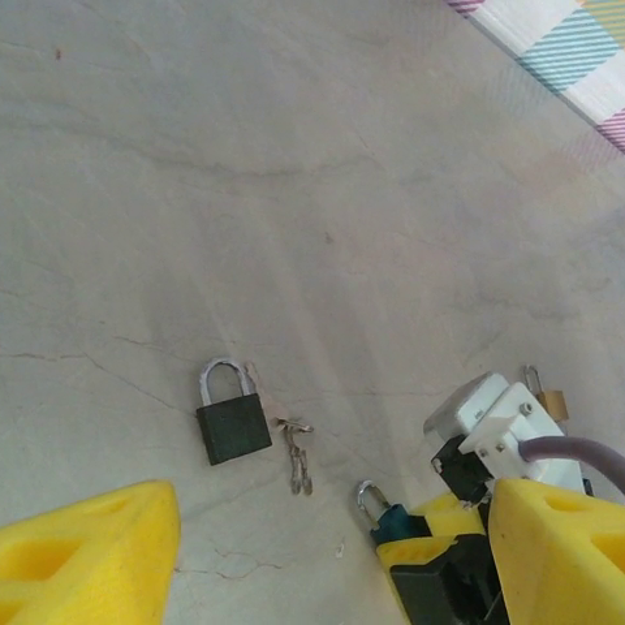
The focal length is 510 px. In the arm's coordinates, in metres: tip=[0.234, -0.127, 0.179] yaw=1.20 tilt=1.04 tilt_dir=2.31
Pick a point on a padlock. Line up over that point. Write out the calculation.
Padlock: at (235, 429)
Where the gripper would land: (97, 529)
Gap right in the image ≈ 0.052 m
Gap up in the image ≈ 0.046 m
Image right, in the arm's axes = (cos(yaw), sin(yaw)) = (cos(1.20), sin(1.20)) = (0.362, 0.932)
Image up, in the arm's axes = (-sin(yaw), cos(yaw)) = (-0.932, 0.362)
Move = gap right × image right + gap up × image up = 0.052 × (0.362, 0.932) + 0.046 × (-0.932, 0.362) = (-0.024, 0.065) m
New position = tip + move = (0.234, -0.127) + (-0.024, 0.065) = (0.210, -0.062) m
Distance to move = √((-0.024)² + 0.065²) = 0.069 m
Lined up before moving (within 0.02 m)? 0.069 ≥ 0.02, so no
